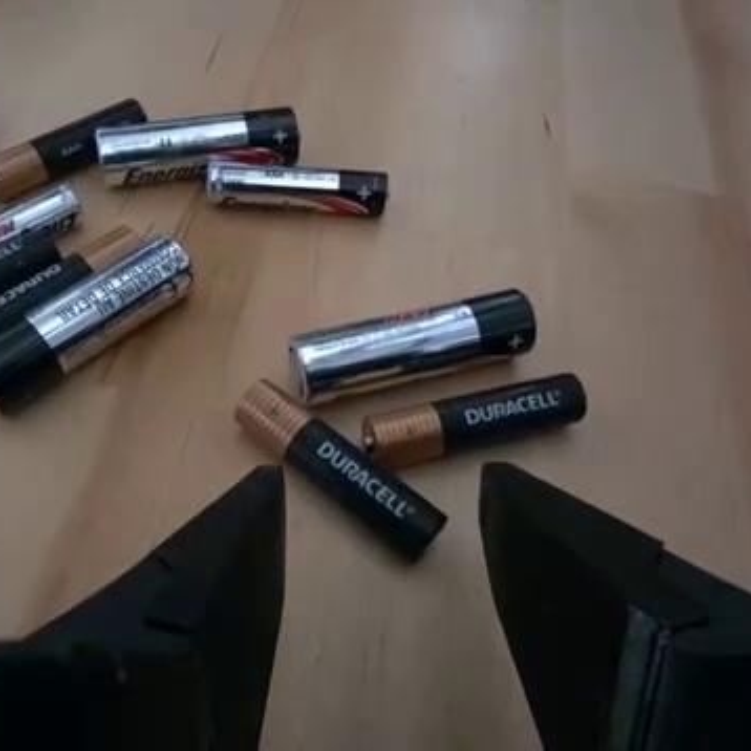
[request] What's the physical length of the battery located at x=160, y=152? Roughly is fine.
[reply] 5 cm
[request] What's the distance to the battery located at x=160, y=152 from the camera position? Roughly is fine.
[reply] 16 cm
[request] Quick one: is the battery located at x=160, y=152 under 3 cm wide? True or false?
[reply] True
